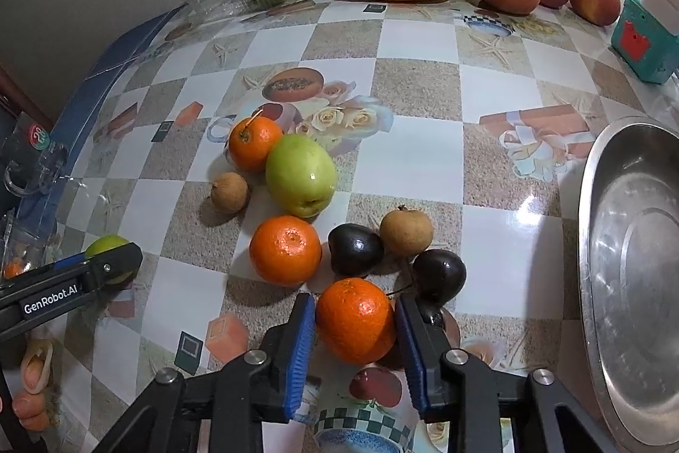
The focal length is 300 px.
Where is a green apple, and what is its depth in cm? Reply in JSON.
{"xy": [300, 174], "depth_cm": 14.9}
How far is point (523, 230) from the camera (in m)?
0.153
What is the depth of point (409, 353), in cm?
8.3
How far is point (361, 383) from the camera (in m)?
0.138
